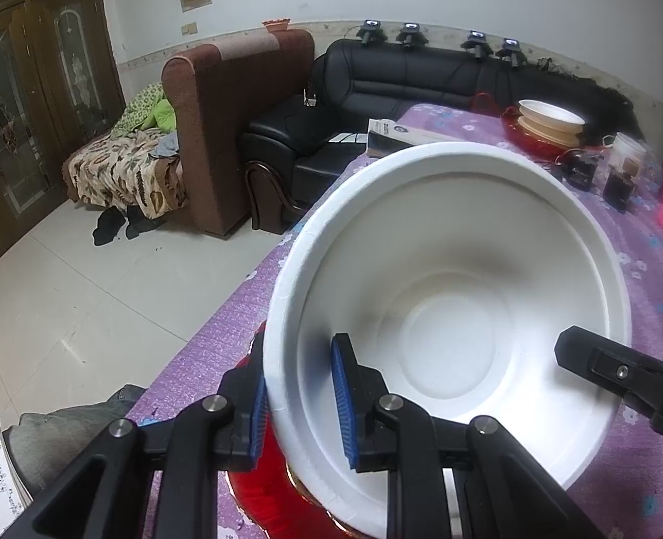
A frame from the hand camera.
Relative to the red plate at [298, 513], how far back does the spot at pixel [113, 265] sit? 1309 mm
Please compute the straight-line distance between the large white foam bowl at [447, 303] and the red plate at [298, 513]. 122 mm
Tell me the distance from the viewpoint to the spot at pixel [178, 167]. 1309 mm
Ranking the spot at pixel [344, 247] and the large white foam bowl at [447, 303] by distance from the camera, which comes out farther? The large white foam bowl at [447, 303]
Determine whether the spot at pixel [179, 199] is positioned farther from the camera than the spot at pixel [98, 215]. No
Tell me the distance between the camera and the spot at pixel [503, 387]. 135 mm
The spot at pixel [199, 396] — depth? 189 mm
